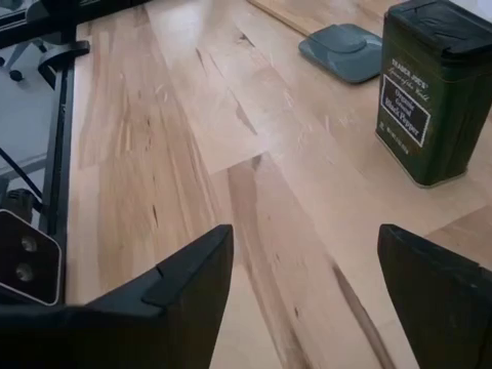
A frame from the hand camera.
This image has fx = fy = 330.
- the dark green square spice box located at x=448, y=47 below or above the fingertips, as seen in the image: above
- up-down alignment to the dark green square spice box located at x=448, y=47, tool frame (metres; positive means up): 0.060
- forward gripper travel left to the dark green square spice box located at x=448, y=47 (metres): 0.049
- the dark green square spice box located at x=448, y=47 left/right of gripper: right
